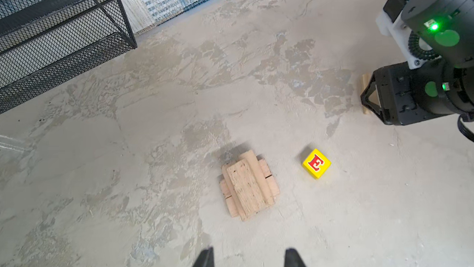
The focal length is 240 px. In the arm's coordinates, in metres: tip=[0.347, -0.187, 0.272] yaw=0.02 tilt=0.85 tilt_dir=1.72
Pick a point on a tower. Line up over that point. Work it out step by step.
Tower: at (249, 188)
Spot straight below the gripper: (273, 214)
Offset right in the picture ≈ -0.027 m
Offset up in the picture ≈ 0.030 m
Picture right, in the arm's axes = (cos(yaw), sin(yaw)) = (cos(0.02), sin(0.02)) = (1.000, 0.020)
Picture up, in the arm's axes = (-sin(yaw), cos(yaw)) = (-0.020, 1.000)
Move = offset right · picture right + offset up · picture up = -0.027 · (1.000, 0.020) + 0.030 · (-0.020, 1.000) = (-0.028, 0.029) m
New position = tip + move = (0.347, -0.187) + (-0.028, 0.029) = (0.319, -0.158) m
Distance to move = √((-0.028)² + 0.029²) = 0.040 m
Lined up before the move (within 0.02 m)? 0.040 ≥ 0.02, so no
